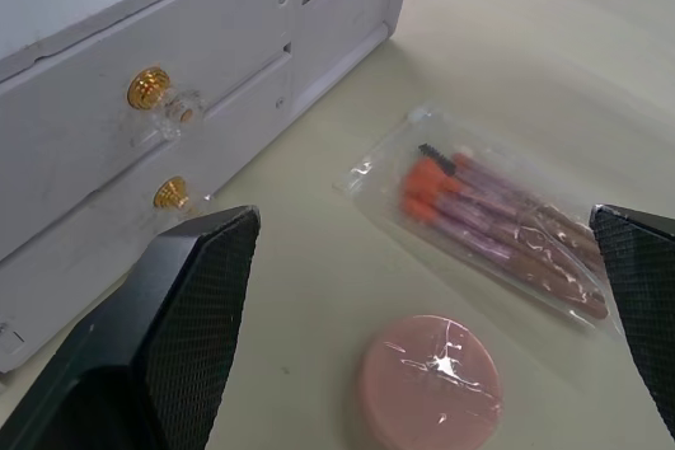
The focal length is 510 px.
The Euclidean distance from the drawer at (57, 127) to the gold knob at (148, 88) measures 2.8 cm.
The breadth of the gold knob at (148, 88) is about 1.3 cm.
